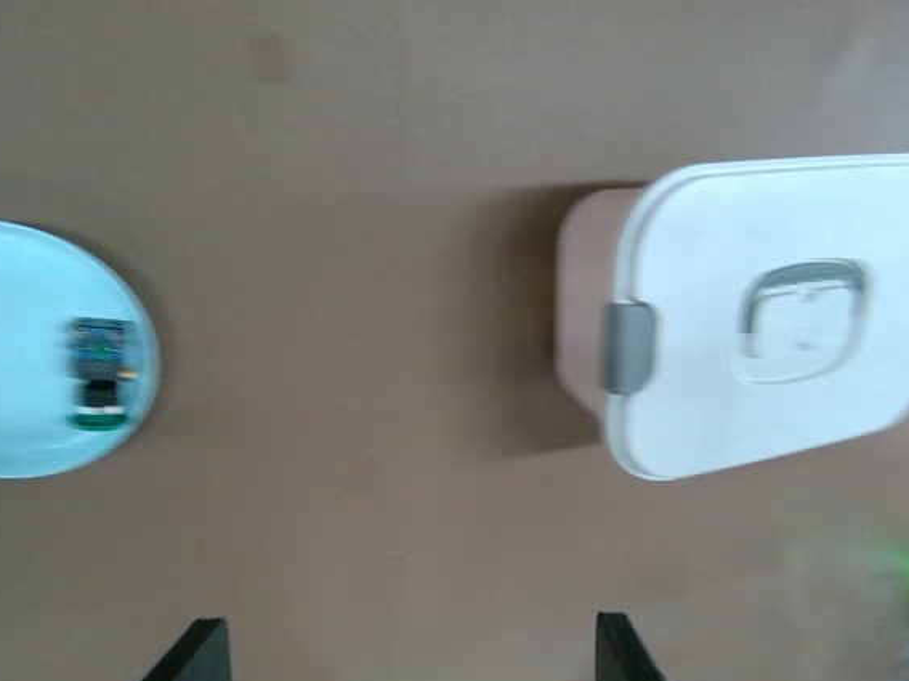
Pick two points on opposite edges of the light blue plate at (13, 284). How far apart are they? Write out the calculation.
True size ≈ 17.5 cm
Opposite edges: (48, 234), (48, 473)
Size in the image = 473 - 234 = 239 px
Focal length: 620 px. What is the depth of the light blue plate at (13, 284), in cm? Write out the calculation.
Depth = focal length * true size / size in the image = 620 * 17.5 / 239 = 45.4 cm
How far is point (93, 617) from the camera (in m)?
0.526
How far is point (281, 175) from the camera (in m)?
0.463
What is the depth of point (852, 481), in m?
0.798
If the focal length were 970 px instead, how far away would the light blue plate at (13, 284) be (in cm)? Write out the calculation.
Depth = focal length * true size / size in the image = 970 * 17.5 / 239 = 71.0 cm
